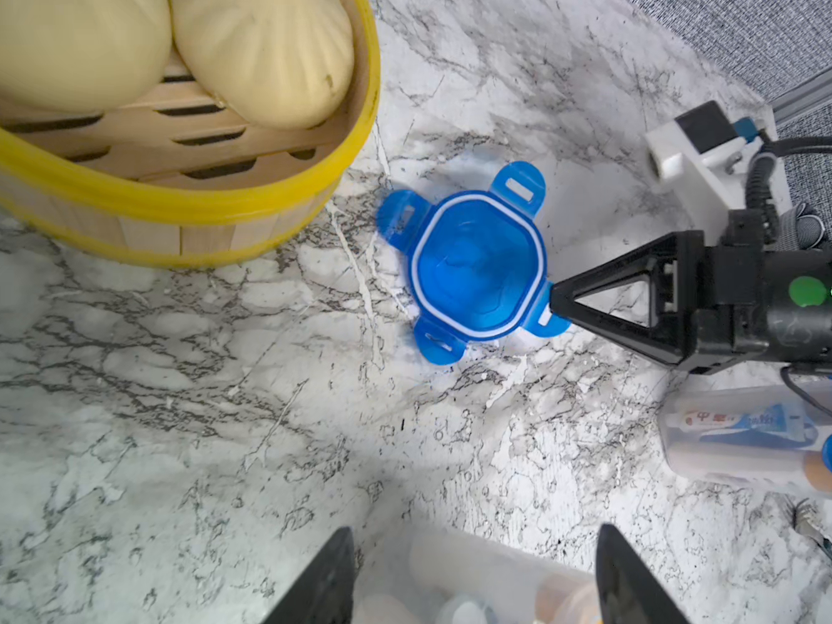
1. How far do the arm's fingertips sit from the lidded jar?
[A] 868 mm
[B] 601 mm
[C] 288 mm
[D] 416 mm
C
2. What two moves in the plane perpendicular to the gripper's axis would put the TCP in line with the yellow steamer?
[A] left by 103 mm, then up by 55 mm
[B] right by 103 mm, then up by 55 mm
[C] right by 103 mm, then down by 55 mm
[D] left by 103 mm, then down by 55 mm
A
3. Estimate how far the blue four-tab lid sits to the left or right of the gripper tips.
right by 4 mm
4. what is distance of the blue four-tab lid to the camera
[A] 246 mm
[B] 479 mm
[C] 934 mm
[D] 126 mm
A
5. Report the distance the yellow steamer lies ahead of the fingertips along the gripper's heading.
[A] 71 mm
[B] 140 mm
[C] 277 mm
A
